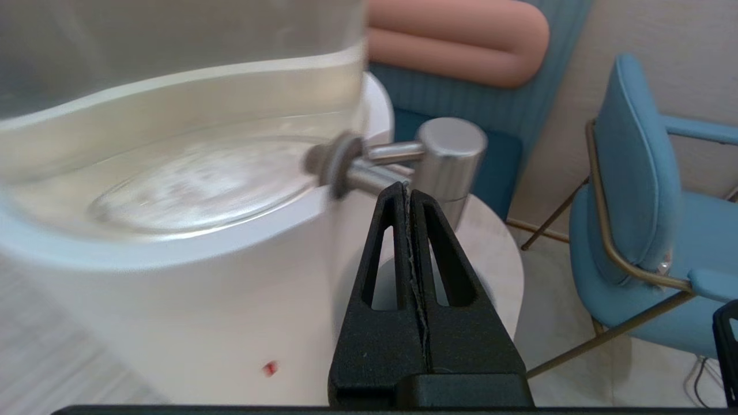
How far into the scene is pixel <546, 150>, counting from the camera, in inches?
46.0 inches.
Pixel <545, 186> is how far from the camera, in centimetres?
126.4 centimetres.
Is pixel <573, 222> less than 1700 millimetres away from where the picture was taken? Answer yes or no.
Yes.
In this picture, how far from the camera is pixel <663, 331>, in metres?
0.730 metres.
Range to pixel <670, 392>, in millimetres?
1040 millimetres.
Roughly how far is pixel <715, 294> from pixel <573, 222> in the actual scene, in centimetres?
44.6 centimetres.
